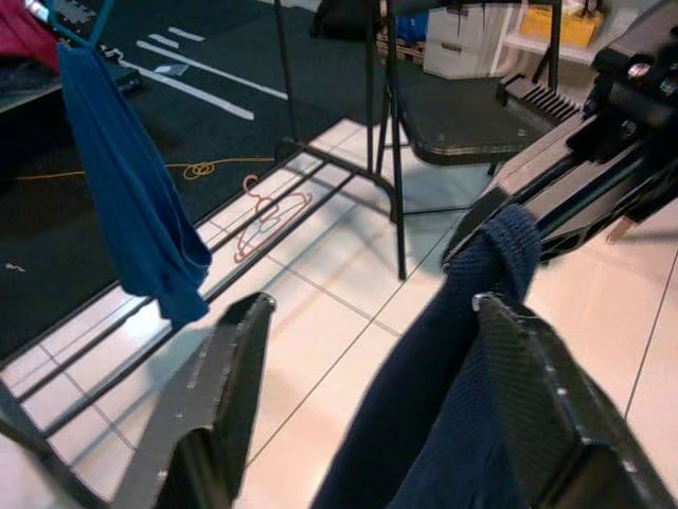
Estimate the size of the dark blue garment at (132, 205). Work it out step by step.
True size ≈ 50.6 cm
Opposite edges: (59, 61), (191, 320)
Apparent size = √((191 - 59)² + (320 - 61)²) = 291 px
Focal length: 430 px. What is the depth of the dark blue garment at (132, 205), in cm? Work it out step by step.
Depth = focal length · true size / apparent size = 430 · 50.6 / 291 = 74.8 cm
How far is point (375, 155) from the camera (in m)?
1.559
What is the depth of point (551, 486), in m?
0.072
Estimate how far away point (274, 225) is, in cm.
130.6
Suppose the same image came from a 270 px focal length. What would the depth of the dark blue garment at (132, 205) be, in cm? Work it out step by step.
Depth = focal length · true size / apparent size = 270 · 50.6 / 291 = 46.9 cm
